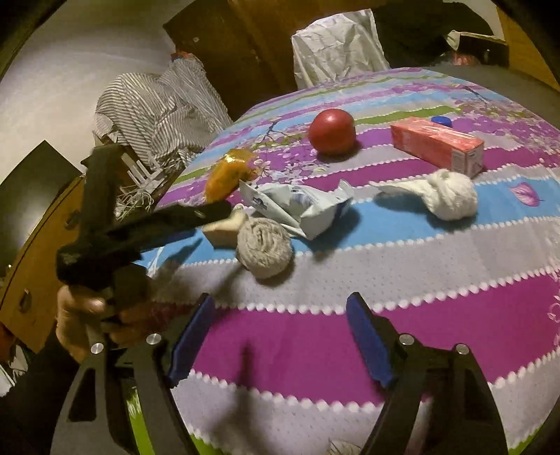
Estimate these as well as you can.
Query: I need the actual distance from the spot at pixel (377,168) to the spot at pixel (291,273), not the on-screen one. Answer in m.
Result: Approximately 0.171 m.
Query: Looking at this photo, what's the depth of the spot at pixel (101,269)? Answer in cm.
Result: 11.5 cm from the camera.
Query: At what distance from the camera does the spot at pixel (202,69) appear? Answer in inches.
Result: 61.2 in or so.
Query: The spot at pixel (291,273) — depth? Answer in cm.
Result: The depth is 17.6 cm.
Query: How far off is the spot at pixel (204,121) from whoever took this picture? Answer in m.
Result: Estimated at 1.488 m.
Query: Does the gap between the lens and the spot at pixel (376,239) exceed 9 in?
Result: no
